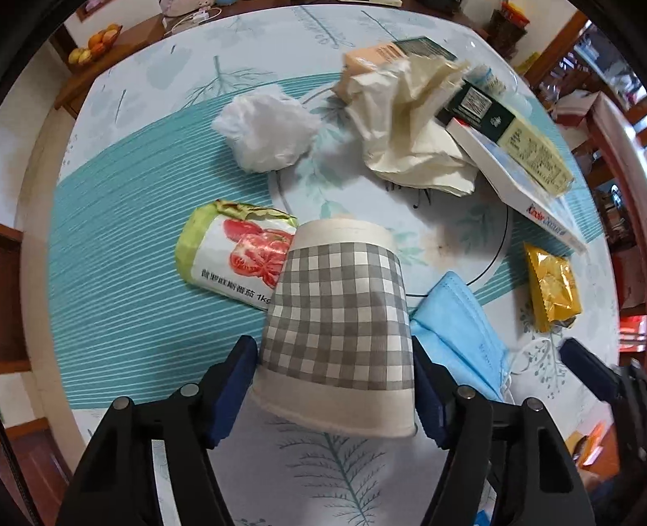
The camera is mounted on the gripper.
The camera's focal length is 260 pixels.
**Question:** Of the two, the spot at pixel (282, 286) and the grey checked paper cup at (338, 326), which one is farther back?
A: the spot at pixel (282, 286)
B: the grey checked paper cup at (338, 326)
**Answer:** A

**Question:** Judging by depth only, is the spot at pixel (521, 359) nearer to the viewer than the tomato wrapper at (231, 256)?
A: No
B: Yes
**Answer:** A

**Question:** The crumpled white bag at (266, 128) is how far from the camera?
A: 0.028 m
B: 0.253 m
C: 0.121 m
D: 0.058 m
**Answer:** C

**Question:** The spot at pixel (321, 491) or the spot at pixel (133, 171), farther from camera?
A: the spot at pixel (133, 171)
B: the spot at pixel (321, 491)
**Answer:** A

